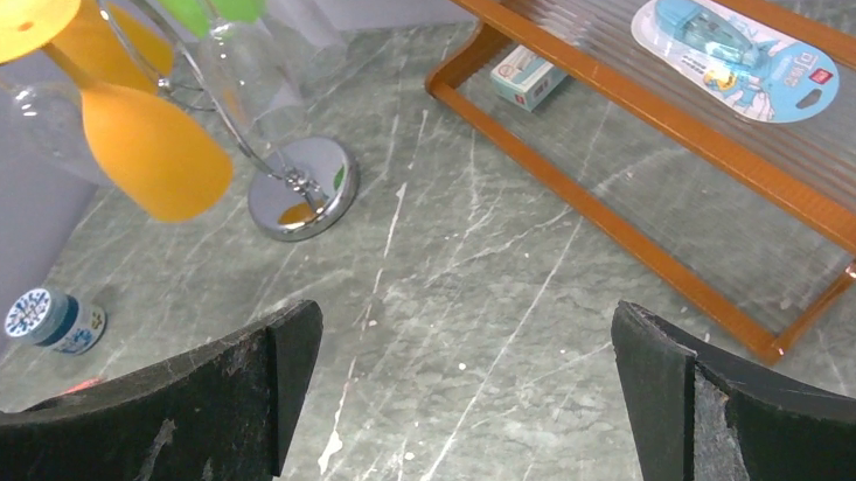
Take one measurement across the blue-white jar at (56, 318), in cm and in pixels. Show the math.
True size ~ 6.2 cm
Opposite edges: (47, 346), (65, 294)
Size in pixels = sqrt((65 - 47)**2 + (346 - 294)**2) = 55 px
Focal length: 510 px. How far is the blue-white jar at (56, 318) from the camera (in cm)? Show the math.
Depth = focal length * true size / size in pixels = 510 * 6.2 / 55 = 57.5 cm
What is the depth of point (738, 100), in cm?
36.8
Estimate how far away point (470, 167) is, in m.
0.598
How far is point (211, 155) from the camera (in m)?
0.422
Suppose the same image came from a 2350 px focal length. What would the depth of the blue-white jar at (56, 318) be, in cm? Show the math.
Depth = focal length * true size / size in pixels = 2350 * 6.2 / 55 = 264.9 cm
